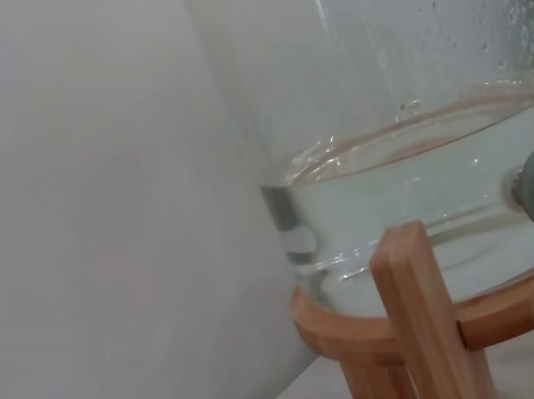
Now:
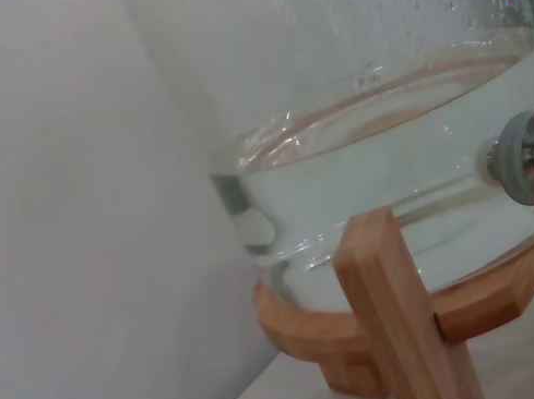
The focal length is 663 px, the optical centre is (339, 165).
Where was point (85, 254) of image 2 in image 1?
[137, 258]
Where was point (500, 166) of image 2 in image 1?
[523, 191]
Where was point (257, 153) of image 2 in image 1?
[301, 170]
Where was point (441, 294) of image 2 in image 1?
[465, 305]
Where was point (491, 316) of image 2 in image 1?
[510, 327]
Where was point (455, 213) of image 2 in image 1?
[481, 232]
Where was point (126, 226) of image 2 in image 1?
[174, 235]
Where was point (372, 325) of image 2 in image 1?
[402, 324]
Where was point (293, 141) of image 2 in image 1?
[334, 161]
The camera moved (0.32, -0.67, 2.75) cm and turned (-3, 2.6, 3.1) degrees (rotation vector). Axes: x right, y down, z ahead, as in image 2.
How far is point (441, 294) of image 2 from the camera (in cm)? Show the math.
In image 1: (465, 305)
Lens distortion: small
Without the rotation = (465, 305) rotated by (3, -2.6, -3.1) degrees = (439, 262)
Disparity in y = 262 - 294 = -32 px
Pixels from centre = 262 - 165 = 97 px
Depth = (focal length * move down - pixels from centre * move ahead) / disparity = (663 * (-0.67) - 97 * 2.75) / (-32) = (-444.21 - 266.75) / (-32) = -710.96 / (-32) = 22.2 cm
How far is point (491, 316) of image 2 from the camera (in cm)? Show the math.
In image 1: (510, 327)
Lens distortion: small
Without the rotation = (510, 327) rotated by (3, -2.6, -3.1) degrees = (484, 281)
Disparity in y = 281 - 316 = -35 px
Pixels from centre = 281 - 165 = 116 px
Depth = (focal length * move down - pixels from centre * move ahead) / disparity = (663 * (-0.67) - 116 * 2.75) / (-35) = (-444.21 - 319) / (-35) = -763.21 / (-35) = 21.8 cm
